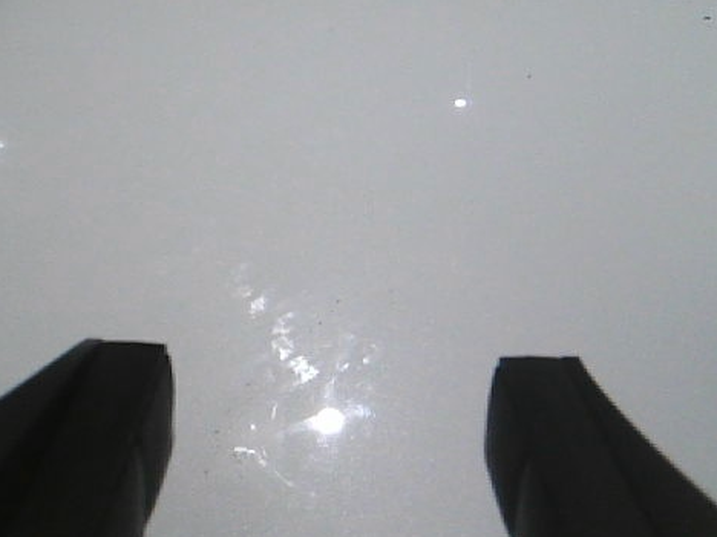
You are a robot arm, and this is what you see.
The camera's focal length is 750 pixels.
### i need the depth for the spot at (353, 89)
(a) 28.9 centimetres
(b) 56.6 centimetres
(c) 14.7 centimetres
b

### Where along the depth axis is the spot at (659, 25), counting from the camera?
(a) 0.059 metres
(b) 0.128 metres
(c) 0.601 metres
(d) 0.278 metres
c

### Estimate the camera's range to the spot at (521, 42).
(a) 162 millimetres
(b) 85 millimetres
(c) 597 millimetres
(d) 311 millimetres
c

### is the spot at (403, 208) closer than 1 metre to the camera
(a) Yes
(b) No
a

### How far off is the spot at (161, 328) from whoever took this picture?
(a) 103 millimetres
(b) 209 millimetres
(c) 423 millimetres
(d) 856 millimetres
c

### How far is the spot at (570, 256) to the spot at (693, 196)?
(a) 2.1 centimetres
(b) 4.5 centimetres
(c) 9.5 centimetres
c

